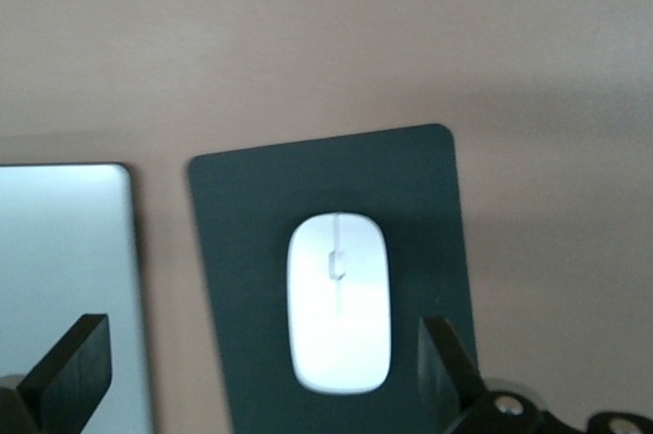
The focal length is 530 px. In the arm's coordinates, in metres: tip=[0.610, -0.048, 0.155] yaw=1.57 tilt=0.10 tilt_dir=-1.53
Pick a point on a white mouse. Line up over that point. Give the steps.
White mouse: at (337, 254)
Going straight down, the gripper lands at: (305, 227)
Error right in the image ≈ 0.019 m
Error up in the image ≈ -0.016 m
Image right, in the arm's axes = (cos(yaw), sin(yaw)) = (cos(1.57), sin(1.57)) = (0.001, 1.000)
Image up, in the arm's axes = (-sin(yaw), cos(yaw)) = (-1.000, 0.001)
Move = error right × image right + error up × image up = 0.019 × (0.001, 1.000) + (-0.016) × (-1.000, 0.001) = (0.016, 0.019) m
Goal = tip + move = (0.610, -0.048) + (0.016, 0.019) = (0.626, -0.029) m
Distance to move = √(0.016² + 0.019²) = 0.025 m
Already lined up (within 0.02 m)? 0.025 ≥ 0.02, so no
